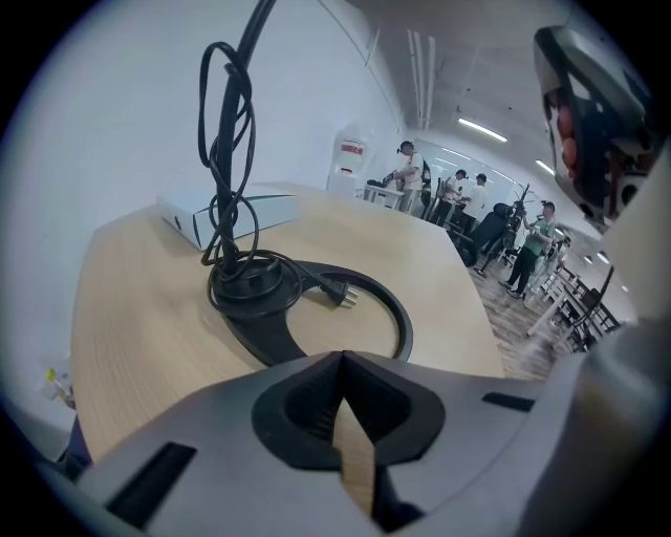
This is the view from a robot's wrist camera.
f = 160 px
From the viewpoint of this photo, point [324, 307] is 0.169 metres away.
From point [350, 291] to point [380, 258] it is 0.129 metres.
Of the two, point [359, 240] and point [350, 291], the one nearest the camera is point [350, 291].
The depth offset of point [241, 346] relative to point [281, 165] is -0.761 metres.
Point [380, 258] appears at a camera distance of 0.287 metres.
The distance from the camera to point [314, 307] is 0.167 metres.
